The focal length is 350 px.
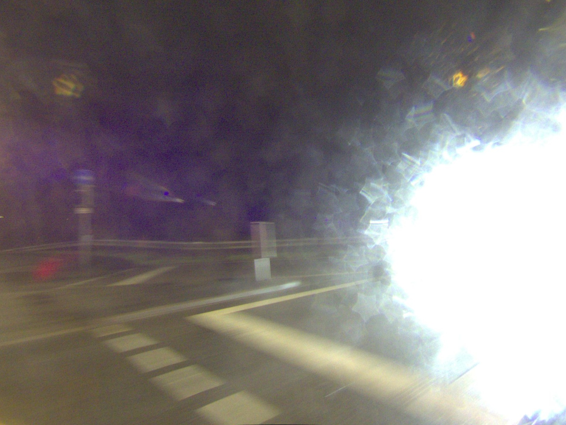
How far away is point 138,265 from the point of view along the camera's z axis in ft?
44.1

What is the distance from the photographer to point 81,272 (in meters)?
11.7

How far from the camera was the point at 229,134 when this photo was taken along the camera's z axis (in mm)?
19145

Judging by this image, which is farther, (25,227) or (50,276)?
(25,227)

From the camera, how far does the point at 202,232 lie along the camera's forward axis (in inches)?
746

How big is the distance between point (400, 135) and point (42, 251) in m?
36.0

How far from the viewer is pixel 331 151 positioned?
3766 centimetres

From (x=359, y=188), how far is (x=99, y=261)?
97.0 ft

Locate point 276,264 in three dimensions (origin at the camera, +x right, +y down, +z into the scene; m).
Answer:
(-0.21, 1.68, 11.90)

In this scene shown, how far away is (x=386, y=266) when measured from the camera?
9.88 m

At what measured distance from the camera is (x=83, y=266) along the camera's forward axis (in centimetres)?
1399

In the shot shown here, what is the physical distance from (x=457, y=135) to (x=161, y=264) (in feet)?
93.2

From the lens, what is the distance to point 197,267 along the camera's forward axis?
11.7 m

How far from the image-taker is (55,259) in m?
16.4

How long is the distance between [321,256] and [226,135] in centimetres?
916

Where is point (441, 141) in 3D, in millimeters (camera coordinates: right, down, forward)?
(14313, -6161, 31677)

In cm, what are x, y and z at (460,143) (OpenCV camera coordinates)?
(1494, -557, 2965)

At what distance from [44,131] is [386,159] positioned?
105ft

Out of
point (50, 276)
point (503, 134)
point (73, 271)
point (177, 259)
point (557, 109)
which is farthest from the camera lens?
point (503, 134)

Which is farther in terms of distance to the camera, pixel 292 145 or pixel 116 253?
pixel 292 145

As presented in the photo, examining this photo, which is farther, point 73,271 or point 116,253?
point 116,253

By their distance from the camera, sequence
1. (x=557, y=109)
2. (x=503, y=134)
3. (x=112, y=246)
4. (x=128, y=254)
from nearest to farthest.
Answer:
(x=557, y=109) < (x=128, y=254) < (x=112, y=246) < (x=503, y=134)

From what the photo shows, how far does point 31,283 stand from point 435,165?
1300 inches
